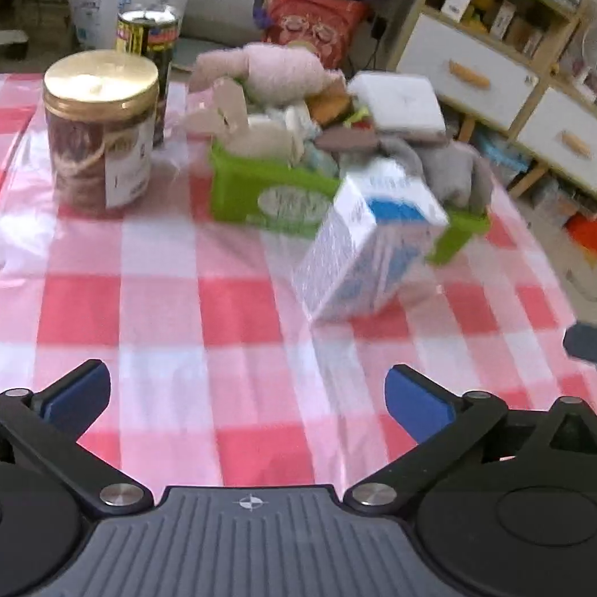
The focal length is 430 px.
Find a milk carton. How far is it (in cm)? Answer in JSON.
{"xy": [383, 222], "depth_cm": 22.8}
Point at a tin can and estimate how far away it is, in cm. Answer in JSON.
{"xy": [147, 31], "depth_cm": 29.5}
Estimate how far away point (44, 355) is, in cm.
24.2
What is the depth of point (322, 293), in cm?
28.3
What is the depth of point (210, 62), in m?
0.360
